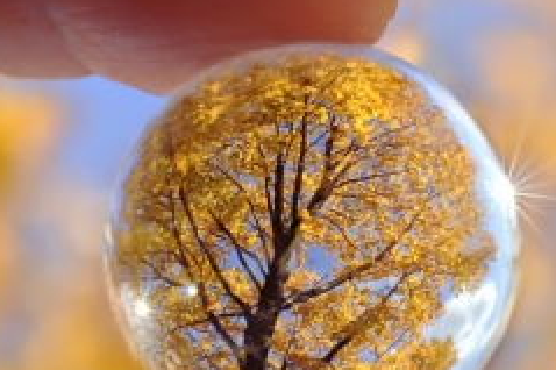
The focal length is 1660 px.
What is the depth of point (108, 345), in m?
0.149
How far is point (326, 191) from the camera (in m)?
0.100
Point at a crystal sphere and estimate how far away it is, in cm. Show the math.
Position in the image: (315, 245)
Opposite edges: (119, 194), (510, 296)
Span in the image = sqrt((510 - 119)^2 + (296 - 194)^2) = 404 px
True span: about 2.5 cm
Depth = focal length * true span / span in the image = 1660 * 2.5 / 404 = 10.3 cm
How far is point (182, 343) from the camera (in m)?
0.104
